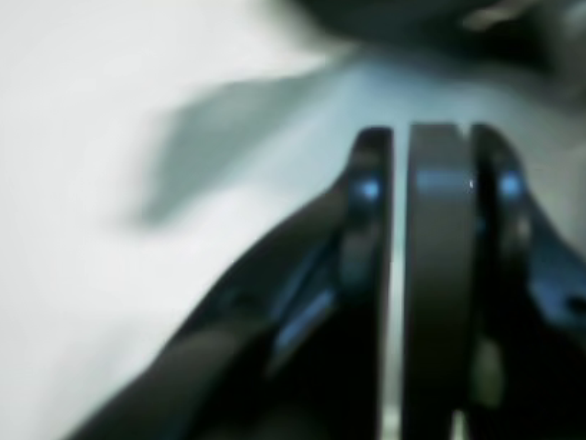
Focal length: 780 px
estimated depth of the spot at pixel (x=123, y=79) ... 246 millimeters
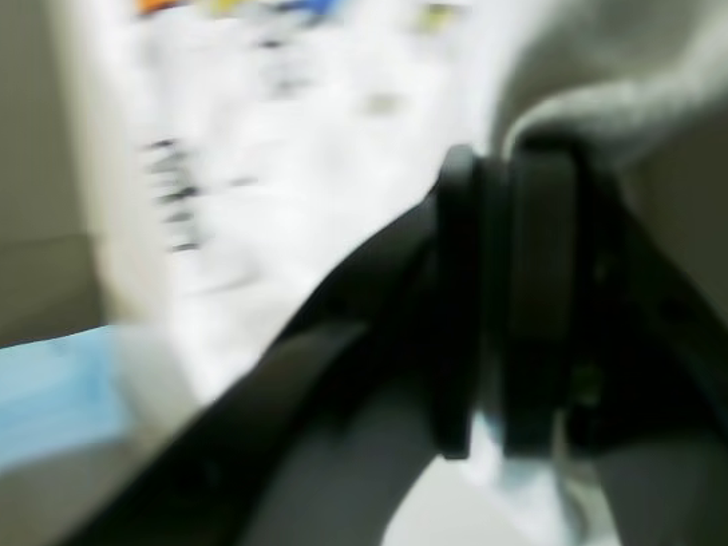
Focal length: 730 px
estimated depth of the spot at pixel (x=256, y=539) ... 63 millimeters
